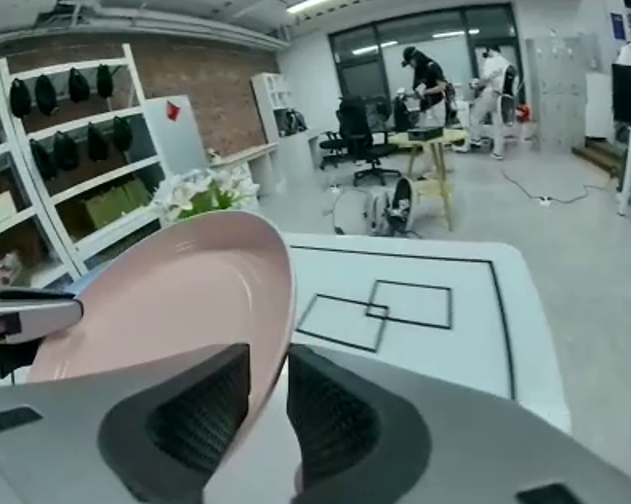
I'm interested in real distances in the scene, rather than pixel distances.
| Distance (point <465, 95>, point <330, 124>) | 269 centimetres |
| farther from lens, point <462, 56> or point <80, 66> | point <462, 56> |
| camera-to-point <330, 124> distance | 479 centimetres |
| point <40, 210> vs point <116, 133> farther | point <116, 133> |
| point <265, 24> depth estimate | 334 centimetres |
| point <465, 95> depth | 368 centimetres |
